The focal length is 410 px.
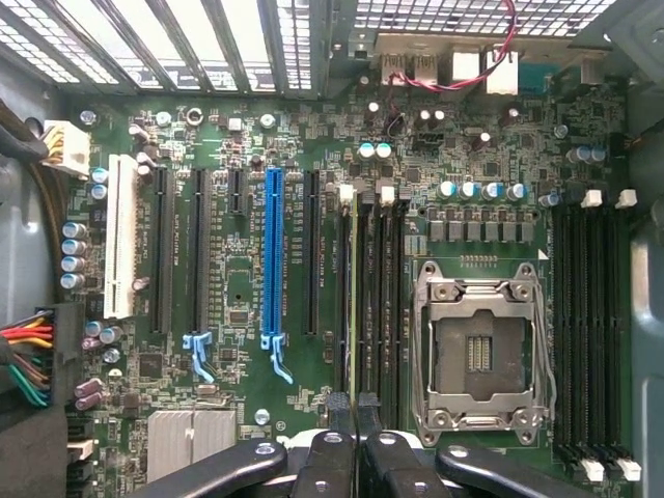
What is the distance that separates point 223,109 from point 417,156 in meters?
0.115

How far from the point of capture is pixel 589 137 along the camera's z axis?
243 millimetres

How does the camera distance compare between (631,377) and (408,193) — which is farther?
(631,377)

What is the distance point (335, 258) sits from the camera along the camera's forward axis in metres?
0.234

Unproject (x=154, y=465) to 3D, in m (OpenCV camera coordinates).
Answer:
(-0.094, 0.113, 0.216)

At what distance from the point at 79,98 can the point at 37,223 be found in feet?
0.246

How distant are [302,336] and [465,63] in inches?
6.70

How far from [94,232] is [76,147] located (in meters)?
0.046

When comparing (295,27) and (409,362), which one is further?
(409,362)

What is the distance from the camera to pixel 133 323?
0.227 m

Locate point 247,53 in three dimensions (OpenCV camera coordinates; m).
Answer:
(-0.039, -0.093, 0.189)

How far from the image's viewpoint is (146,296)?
228mm

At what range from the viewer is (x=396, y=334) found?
0.230 metres

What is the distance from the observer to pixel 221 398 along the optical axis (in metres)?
0.226

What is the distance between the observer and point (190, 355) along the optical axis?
0.747 feet

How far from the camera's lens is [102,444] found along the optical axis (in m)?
0.223

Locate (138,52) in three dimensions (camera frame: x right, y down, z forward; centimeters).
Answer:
(-9.0, -9.4, 18.8)

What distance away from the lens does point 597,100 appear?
9.64 inches

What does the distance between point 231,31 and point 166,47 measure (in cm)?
3.6

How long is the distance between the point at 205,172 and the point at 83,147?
0.069 metres

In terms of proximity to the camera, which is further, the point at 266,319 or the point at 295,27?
the point at 266,319

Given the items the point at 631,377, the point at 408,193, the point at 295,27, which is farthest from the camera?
the point at 631,377

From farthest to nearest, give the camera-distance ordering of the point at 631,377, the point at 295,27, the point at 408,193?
the point at 631,377 → the point at 408,193 → the point at 295,27
